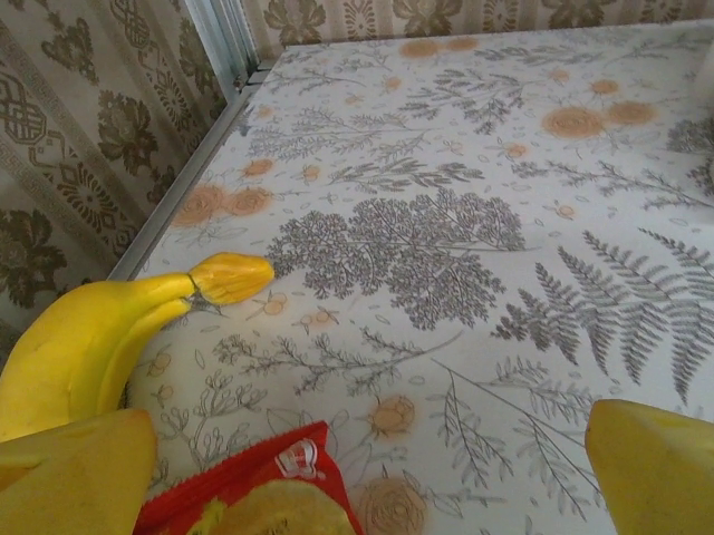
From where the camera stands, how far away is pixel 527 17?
42.0cm

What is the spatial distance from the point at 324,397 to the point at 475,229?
134 millimetres

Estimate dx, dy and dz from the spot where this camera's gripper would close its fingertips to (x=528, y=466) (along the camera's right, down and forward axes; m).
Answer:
(0.067, 0.047, 0.083)

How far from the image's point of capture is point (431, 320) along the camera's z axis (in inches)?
8.93

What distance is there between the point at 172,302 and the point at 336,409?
101 millimetres

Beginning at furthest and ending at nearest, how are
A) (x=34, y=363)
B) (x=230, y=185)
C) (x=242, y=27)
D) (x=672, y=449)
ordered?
(x=242, y=27) > (x=230, y=185) > (x=34, y=363) > (x=672, y=449)

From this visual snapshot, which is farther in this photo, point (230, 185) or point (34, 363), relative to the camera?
point (230, 185)

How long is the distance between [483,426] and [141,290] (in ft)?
0.56

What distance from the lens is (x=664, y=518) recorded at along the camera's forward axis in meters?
0.07

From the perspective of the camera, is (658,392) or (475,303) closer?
(658,392)

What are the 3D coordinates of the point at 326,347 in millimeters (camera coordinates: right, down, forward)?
(-18, 41, 226)

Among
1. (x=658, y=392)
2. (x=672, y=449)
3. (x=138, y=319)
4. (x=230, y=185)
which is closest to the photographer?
(x=672, y=449)

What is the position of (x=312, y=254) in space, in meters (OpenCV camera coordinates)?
(-0.030, -0.008, 0.269)

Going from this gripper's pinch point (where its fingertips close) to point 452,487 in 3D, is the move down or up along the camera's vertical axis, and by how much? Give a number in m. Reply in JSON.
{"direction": "down", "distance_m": 0.055}

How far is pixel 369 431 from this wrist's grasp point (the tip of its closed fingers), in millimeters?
108

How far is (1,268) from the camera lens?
274mm

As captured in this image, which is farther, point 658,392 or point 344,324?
point 344,324

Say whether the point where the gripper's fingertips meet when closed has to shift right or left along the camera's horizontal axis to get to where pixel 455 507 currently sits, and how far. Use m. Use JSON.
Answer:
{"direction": "right", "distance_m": 0.036}

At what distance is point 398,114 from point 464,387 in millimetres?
238

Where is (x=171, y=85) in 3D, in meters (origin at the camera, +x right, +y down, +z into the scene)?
(-0.184, -0.178, 0.419)

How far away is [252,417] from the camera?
0.679 ft

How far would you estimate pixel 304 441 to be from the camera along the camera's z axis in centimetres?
17.7

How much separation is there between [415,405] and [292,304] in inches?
3.53

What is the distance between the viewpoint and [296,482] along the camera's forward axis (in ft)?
0.53

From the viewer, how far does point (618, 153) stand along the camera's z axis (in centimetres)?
28.6

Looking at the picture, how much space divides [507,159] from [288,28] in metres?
0.32

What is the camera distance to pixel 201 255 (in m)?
0.28
